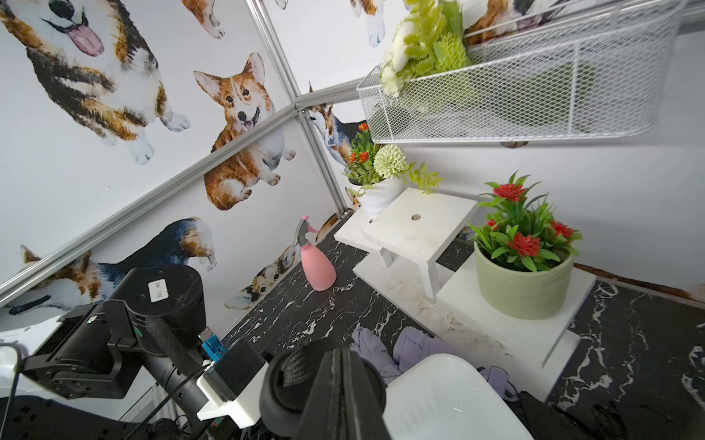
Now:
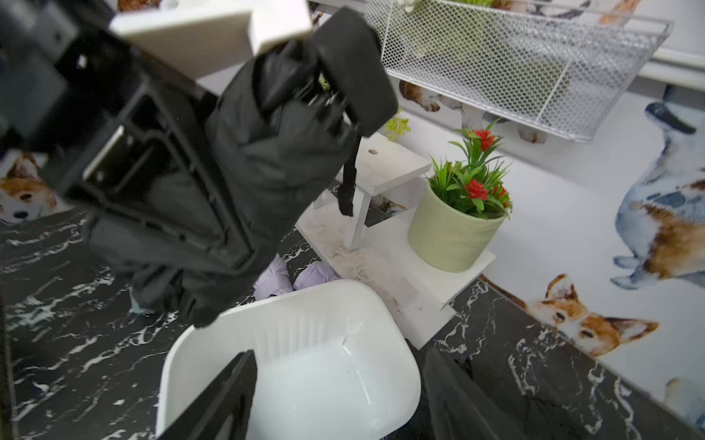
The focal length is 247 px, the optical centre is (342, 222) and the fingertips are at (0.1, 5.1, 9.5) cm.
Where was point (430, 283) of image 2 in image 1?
[525, 333]
